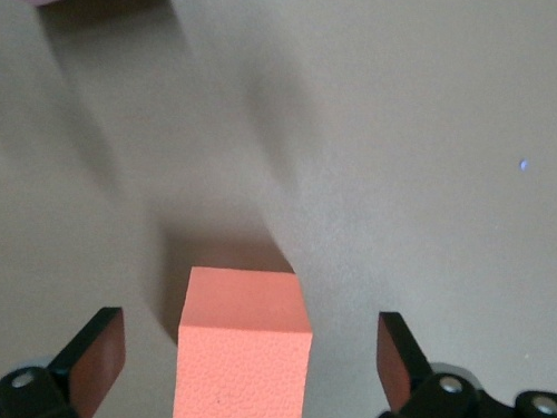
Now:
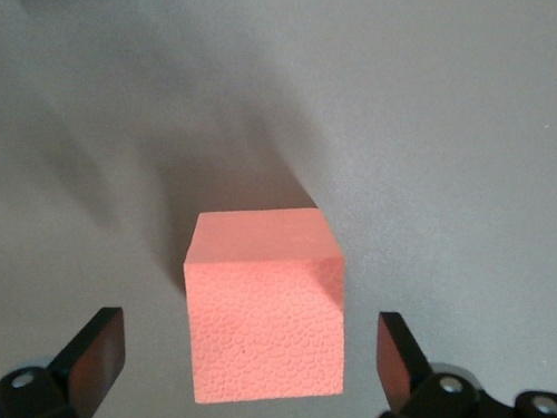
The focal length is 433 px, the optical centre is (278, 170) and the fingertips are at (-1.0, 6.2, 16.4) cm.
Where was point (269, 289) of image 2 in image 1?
[247, 353]
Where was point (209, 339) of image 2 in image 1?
[191, 388]
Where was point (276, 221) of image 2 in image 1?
[259, 286]
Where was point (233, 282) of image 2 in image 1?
[218, 344]
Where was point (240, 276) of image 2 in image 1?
[224, 340]
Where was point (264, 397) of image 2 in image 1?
out of view
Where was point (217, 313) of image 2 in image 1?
[201, 368]
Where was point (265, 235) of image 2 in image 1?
[248, 300]
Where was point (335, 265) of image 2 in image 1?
[304, 340]
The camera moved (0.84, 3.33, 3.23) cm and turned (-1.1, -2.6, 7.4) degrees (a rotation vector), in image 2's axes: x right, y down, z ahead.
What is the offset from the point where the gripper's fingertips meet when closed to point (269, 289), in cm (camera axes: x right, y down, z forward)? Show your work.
Same point in image 1: (247, 353)
Lens distortion: small
With the camera's turn undone = (247, 353) rotated by (1.1, 2.6, -7.4) degrees = (290, 344)
Disparity in y = 344 - 289 = 55 px
Pixels from centre = 344 - 170 = 174 px
Depth = (focal length * move down - pixels from centre * move ahead) / disparity = (433 * 3.33 - 174 * 3.23) / 55 = (1441.89 - 562.02) / 55 = 879.87 / 55 = 16.0 cm
Right of the camera = (x - centre x) * depth / focal length = (269 - 278) * 16.0 / 433 = -0.3 cm
Down from the camera = (y - centre y) * depth / focal length = (289 - 170) * 16.0 / 433 = 4.4 cm
From the fingertips = (right, down, depth) - fingertips = (-0.3, 4.4, 16.0) - (-1.0, 6.2, 16.4) = (0.7, -1.8, -0.4) cm
Between the fingers? no
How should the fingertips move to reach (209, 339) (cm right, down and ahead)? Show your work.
Same point in image 1: (191, 388)
Lens distortion: small
With the camera's turn undone = (191, 388) rotated by (1.1, 2.6, -7.4) degrees = (240, 384)
Disparity in y = 384 - 339 = 45 px
Pixels from centre = 384 - 170 = 214 px
Depth = (focal length * move down - pixels from centre * move ahead) / disparity = (433 * 3.33 - 214 * 3.23) / 45 = (1441.89 - 691.22) / 45 = 750.67 / 45 = 16.7 cm
Right of the camera = (x - centre x) * depth / focal length = (209 - 278) * 16.7 / 433 = -2.7 cm
Down from the camera = (y - centre y) * depth / focal length = (339 - 170) * 16.7 / 433 = 6.5 cm
From the fingertips = (right, down, depth) - fingertips = (-2.7, 6.5, 16.7) - (-1.0, 6.2, 16.4) = (-1.7, 0.3, 0.3) cm
Between the fingers? yes
